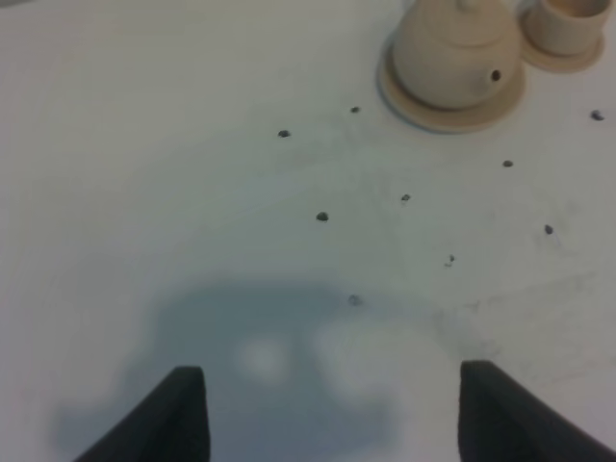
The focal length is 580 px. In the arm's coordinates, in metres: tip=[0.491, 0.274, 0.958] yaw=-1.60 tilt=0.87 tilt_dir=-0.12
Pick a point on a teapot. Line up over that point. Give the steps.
Teapot: at (452, 53)
Spot straight below the gripper: below the picture
Offset right in the picture: about 0.106 m
Offset up in the picture: about 0.246 m
Picture right, in the arm's axes = (cos(yaw), sin(yaw)) = (cos(-1.60), sin(-1.60)) = (-0.029, -1.000)
Picture up, in the arm's axes = (-sin(yaw), cos(yaw)) = (1.000, -0.029)
Move = offset right * picture right + offset up * picture up = 0.106 * (-0.029, -1.000) + 0.246 * (1.000, -0.029) = (0.243, -0.113) m
Goal = tip + move = (0.491, 0.274) + (0.243, -0.113) = (0.734, 0.161) m
Distance to move = sqrt(0.243^2 + (-0.113)^2) = 0.268 m
Lined up to begin with (within 0.02 m)? 0.268 >= 0.02, so no
